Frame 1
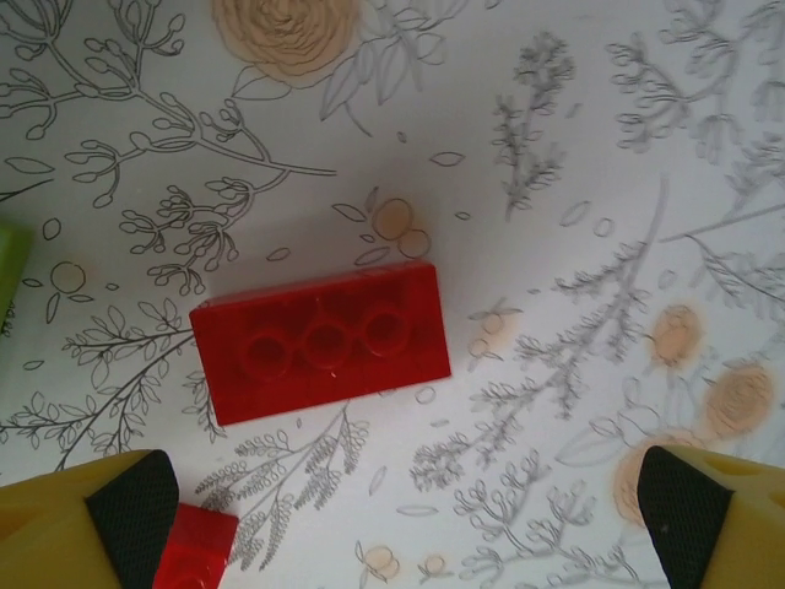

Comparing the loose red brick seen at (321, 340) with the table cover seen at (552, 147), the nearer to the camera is the loose red brick.
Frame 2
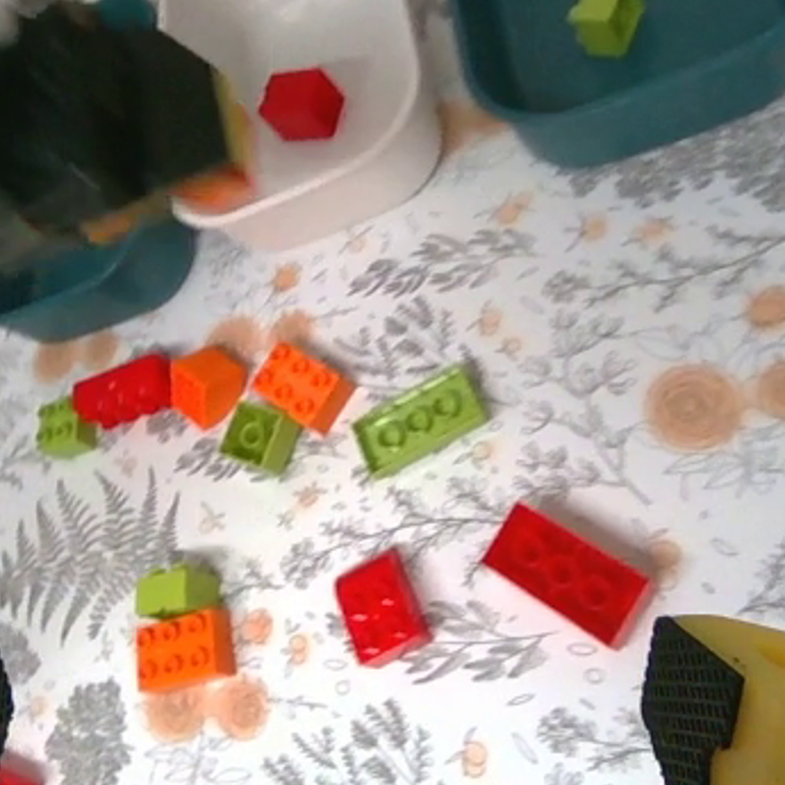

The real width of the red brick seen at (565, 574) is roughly 3.2 cm.
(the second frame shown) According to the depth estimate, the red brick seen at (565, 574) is 36.6 cm from the camera.
